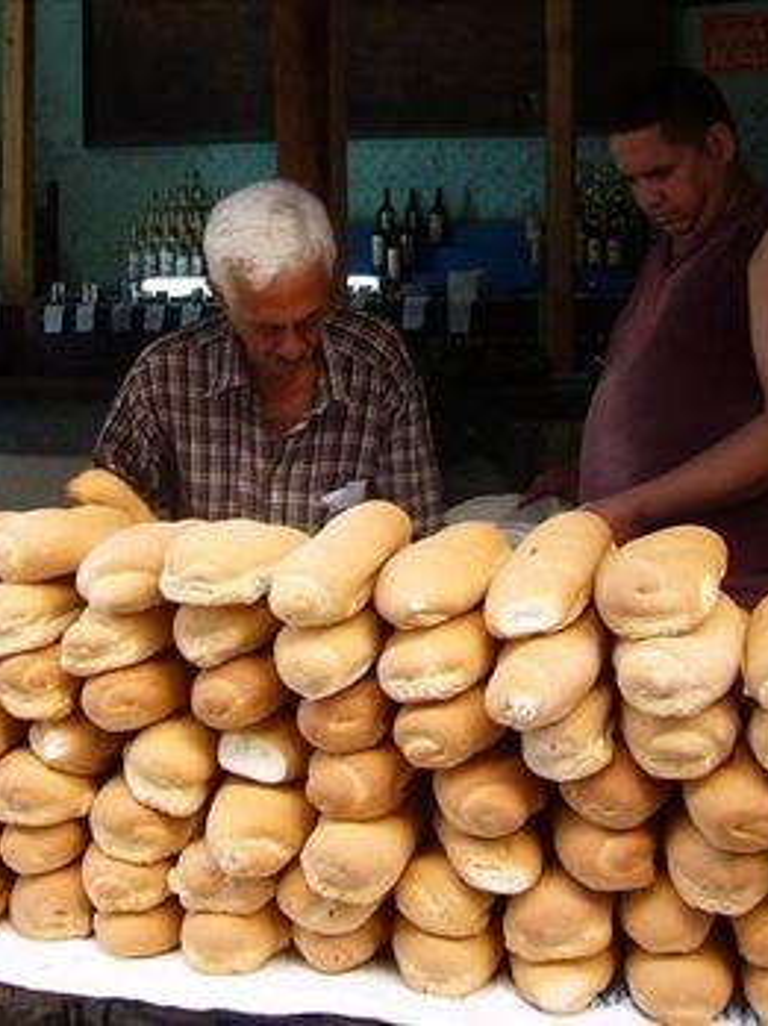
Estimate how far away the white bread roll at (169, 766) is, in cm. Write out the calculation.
Edges: (179, 715), (178, 818)
Physical size ≈ 12.1 cm
Apparent size = √((179 - 178)² + (818 - 715)²) = 103 px
Focal length ≈ 1560 px
Distance = focal length × physical size / apparent size = 1560 × 12.1 / 103 = 183.3 cm
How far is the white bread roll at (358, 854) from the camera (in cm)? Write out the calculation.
Edges: (298, 856), (412, 856)
Physical size ≈ 12.6 cm
Apparent size = 412 - 298 = 114 px
Distance = focal length × physical size / apparent size = 1560 × 12.6 / 114 = 172.4 cm
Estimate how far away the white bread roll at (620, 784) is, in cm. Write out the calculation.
Edges: (558, 786), (670, 793)
Physical size ≈ 11.9 cm
Apparent size = √((670 - 558)² + (793 - 786)²) = 112 px
Distance = focal length × physical size / apparent size = 1560 × 11.9 / 112 = 165.8 cm
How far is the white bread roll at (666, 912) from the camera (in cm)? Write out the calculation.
Edges: (628, 894), (696, 951)
Physical size ≈ 9.6 cm
Apparent size = √((696 - 628)² + (951 - 894)²) = 89 px
Distance = focal length × physical size / apparent size = 1560 × 9.6 / 89 = 168.3 cm
